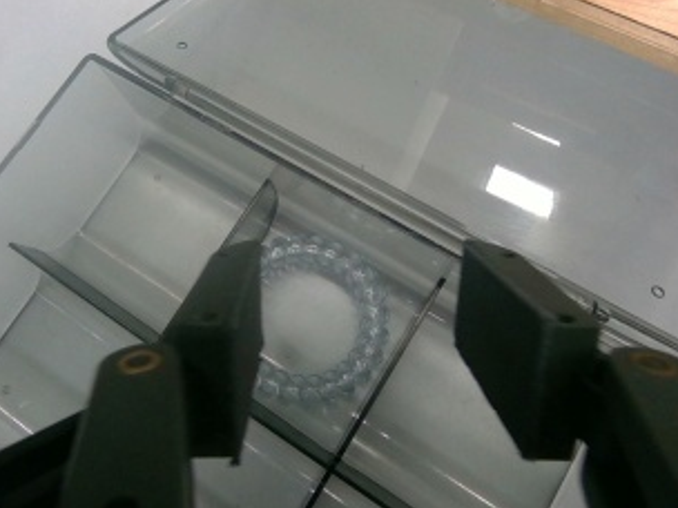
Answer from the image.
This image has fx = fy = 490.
Operator: How far are the thin dividers at 83,284 and pixel 511,25 from each other? (in inches)
Robot: 7.1
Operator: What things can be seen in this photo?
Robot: Clear divided box with open lid, clear beaded loop, dark gripper jaws, wooden edge
Operator: Can you estimate how far pixel 56,268 is from pixel 433,404? (in inches)
Robot: 5.2
Operator: From the camera, how far is the thin dividers at 83,284? (in inches)
Robot: 6.4
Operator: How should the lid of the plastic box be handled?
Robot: Gently, without forcing the hinge
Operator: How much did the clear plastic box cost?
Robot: The photo can't show what the box cost.
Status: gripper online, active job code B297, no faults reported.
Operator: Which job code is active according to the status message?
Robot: The active job code is B297.
